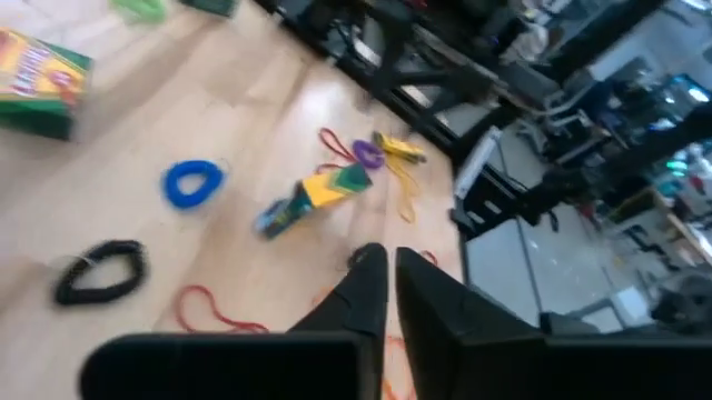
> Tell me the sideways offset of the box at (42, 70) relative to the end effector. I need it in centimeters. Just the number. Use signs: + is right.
-24.2
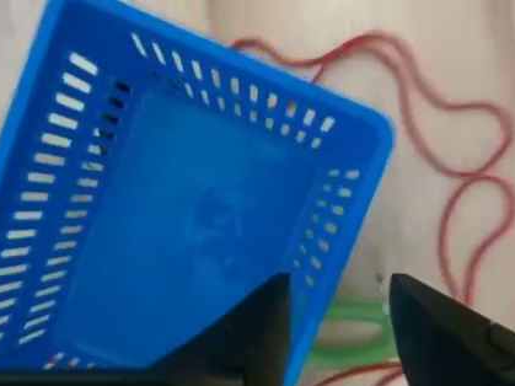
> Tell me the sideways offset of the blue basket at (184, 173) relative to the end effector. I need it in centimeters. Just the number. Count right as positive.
-6.6
